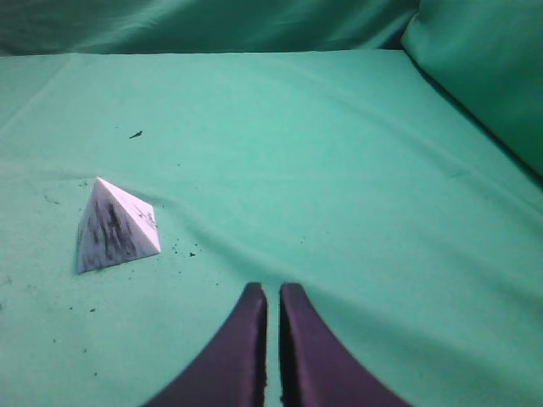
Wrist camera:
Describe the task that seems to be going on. A gripper seems to be approaching a small pyramid-shaped object, perhaps to pick it up.
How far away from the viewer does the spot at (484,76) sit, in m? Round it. 0.40 m.
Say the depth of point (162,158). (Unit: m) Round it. 0.41 m.
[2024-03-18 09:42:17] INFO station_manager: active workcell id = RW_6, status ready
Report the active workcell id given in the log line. The active workcell id is RW_6.
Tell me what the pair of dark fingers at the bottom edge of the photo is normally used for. They are normally used for grasping and holding objects.
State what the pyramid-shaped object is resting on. On a green sheet-like surface
